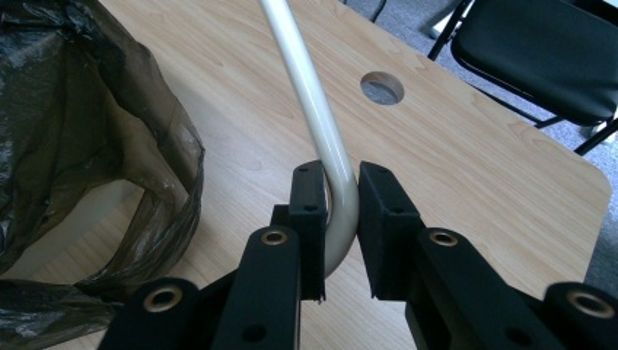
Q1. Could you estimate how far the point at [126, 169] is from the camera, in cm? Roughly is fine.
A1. 22 cm.

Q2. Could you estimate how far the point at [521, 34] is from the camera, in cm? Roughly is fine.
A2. 72 cm.

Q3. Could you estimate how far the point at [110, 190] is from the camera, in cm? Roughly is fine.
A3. 23 cm.

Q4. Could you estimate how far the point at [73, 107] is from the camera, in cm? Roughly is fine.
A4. 16 cm.

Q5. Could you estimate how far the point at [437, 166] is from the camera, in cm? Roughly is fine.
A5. 31 cm.

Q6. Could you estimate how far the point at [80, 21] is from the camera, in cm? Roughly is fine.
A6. 14 cm.

